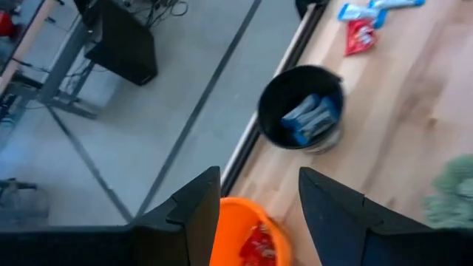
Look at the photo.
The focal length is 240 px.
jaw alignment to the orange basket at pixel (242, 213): 1 centimetre left / 22 centimetres down
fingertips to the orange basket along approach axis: 25 centimetres
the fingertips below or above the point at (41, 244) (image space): above
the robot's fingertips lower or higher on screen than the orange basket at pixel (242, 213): higher
